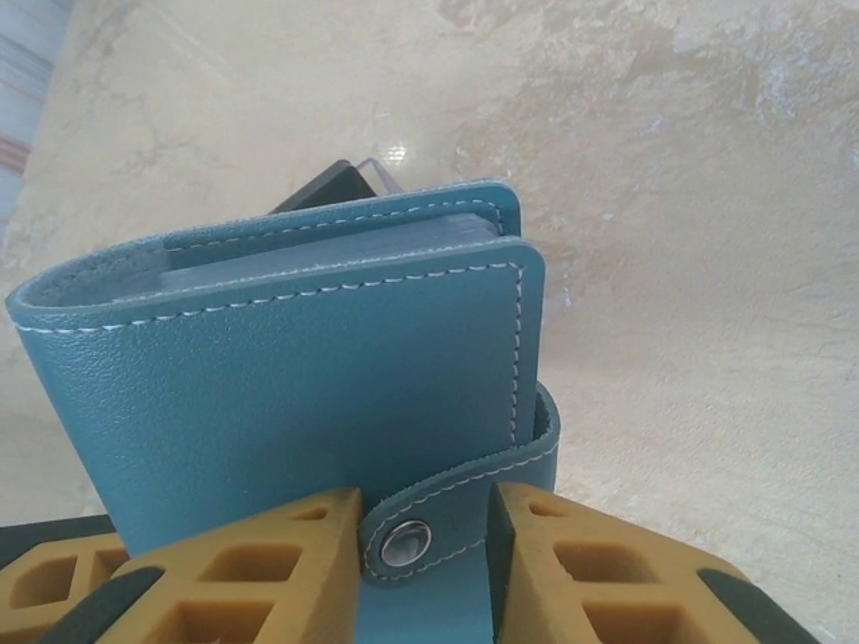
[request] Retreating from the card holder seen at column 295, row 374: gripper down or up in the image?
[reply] down
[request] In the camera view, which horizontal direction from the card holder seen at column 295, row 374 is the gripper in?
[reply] right
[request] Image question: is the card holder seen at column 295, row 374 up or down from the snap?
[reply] up
